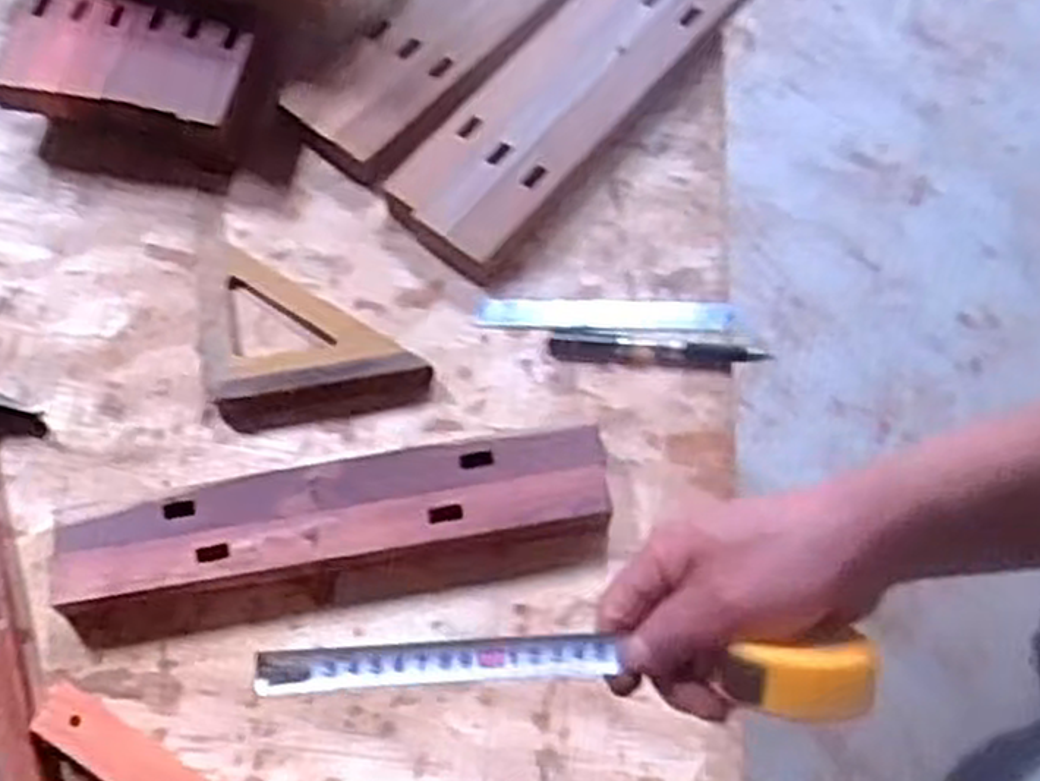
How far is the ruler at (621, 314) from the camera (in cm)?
75.1
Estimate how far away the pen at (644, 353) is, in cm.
73.2
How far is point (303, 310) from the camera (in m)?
0.755
